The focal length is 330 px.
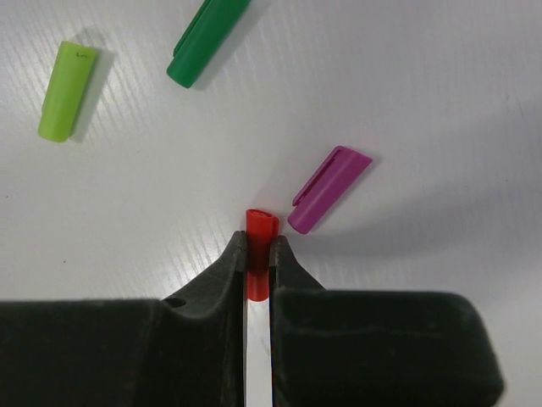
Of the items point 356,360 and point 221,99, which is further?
point 221,99

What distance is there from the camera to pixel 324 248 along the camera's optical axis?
15.1cm

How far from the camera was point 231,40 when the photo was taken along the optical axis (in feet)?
0.426

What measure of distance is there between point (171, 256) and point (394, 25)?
13.6 centimetres

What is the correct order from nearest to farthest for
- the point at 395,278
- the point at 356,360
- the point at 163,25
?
the point at 356,360 → the point at 163,25 → the point at 395,278

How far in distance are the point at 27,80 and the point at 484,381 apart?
0.180 metres

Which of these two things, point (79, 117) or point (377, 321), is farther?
point (79, 117)

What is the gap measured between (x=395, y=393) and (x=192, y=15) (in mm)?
139

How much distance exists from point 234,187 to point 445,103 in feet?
0.304

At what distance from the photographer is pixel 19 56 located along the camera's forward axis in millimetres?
138

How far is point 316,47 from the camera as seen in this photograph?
12.8 cm

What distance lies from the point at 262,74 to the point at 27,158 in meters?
0.113

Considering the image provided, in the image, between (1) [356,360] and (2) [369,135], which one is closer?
(1) [356,360]

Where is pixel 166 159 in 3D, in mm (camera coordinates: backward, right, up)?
(-145, -48, 18)

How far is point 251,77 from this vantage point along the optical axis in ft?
0.437

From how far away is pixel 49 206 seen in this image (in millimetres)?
156

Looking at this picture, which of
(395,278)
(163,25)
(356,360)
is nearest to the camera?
(356,360)

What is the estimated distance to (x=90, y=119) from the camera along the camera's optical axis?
0.469ft

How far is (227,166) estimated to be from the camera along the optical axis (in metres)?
0.144

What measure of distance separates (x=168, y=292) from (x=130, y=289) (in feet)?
0.064

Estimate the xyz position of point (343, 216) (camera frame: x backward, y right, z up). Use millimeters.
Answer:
(-146, 29, -7)

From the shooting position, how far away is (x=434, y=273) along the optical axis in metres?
0.150

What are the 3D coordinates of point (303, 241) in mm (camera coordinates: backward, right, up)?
(-150, 12, -18)
